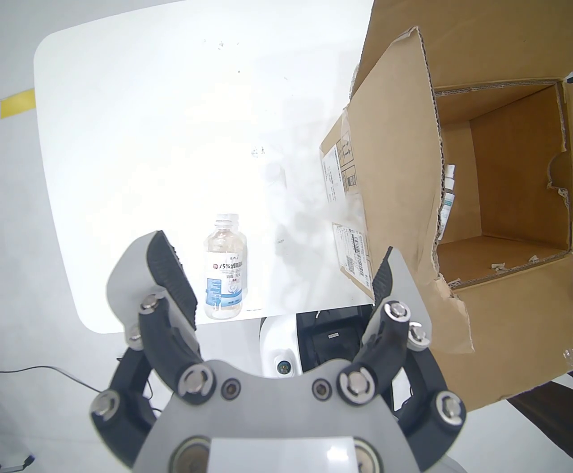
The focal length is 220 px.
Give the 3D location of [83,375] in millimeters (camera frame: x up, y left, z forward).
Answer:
(-723, 1035, 1046)

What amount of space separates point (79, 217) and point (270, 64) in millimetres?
448

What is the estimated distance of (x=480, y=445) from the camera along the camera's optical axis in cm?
120.0

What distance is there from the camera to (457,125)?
378 mm

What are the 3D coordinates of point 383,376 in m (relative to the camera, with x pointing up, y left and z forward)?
(-0.042, -0.032, 0.064)

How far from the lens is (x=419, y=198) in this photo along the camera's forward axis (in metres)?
0.146

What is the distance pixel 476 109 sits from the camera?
0.322 metres

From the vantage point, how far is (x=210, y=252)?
322mm

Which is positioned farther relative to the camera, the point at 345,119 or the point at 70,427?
the point at 70,427

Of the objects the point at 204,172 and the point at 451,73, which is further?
the point at 204,172

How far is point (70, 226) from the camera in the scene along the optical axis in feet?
1.264

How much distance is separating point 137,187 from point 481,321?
0.539m

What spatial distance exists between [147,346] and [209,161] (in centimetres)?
37.0

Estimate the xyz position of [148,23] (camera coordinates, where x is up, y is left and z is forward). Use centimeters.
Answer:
(38.4, 23.1, 34.5)

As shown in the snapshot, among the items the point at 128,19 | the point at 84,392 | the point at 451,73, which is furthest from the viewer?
the point at 84,392

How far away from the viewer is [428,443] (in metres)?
0.054

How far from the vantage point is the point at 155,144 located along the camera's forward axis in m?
0.374

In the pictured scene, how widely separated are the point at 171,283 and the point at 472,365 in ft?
0.943

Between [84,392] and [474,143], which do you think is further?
[84,392]

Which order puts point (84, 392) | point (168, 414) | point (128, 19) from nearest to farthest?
point (168, 414) → point (128, 19) → point (84, 392)

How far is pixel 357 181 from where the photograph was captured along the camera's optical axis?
23.8 centimetres

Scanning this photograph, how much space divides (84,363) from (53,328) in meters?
0.238

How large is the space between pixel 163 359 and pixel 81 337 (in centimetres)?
145.5
